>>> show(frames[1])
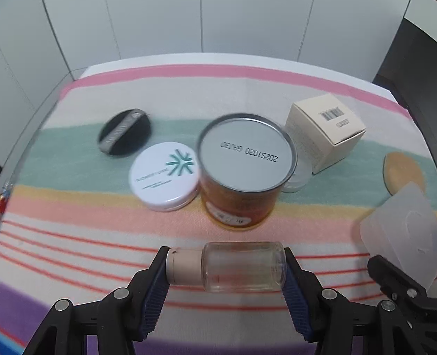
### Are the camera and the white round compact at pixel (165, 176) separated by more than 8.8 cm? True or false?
true

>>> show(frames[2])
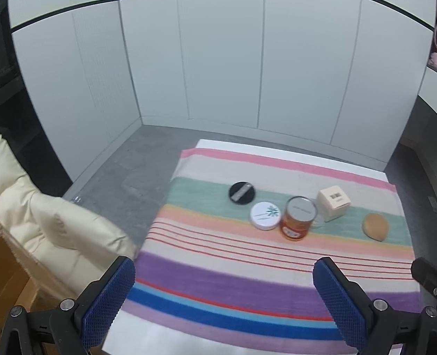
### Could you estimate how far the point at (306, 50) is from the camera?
88.6 cm

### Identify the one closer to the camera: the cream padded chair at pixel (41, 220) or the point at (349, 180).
the cream padded chair at pixel (41, 220)

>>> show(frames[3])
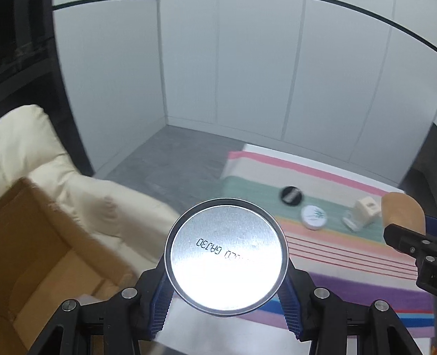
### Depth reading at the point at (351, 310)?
5.9 cm

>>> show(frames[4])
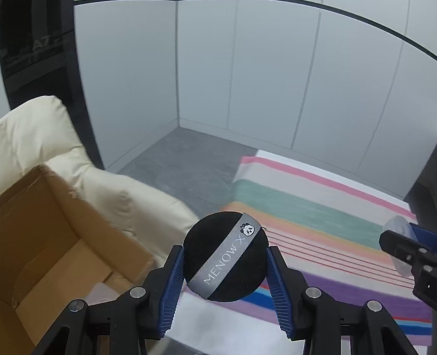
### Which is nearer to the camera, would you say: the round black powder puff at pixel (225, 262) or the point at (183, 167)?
the round black powder puff at pixel (225, 262)

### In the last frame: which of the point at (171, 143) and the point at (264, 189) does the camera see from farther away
the point at (171, 143)

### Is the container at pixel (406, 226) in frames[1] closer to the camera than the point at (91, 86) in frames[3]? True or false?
true

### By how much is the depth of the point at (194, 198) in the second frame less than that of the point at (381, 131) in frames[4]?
53.5 cm

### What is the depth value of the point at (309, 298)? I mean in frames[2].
27.7 cm

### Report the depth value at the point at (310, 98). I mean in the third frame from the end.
106.0 cm

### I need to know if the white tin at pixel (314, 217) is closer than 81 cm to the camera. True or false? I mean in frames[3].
true

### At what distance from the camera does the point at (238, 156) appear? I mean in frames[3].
58.4 cm

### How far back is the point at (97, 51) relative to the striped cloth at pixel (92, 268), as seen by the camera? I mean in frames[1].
80.1 cm

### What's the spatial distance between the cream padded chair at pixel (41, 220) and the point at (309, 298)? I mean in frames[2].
57.2 cm

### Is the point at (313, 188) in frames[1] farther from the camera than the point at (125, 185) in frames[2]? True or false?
false

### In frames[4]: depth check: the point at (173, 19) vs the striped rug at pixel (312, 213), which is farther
the point at (173, 19)

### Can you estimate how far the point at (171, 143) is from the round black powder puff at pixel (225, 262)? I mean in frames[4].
147.8 cm

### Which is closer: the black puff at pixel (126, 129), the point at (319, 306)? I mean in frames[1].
the point at (319, 306)

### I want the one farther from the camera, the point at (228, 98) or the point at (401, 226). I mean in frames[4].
the point at (228, 98)

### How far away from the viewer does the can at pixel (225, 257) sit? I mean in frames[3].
8.7 cm

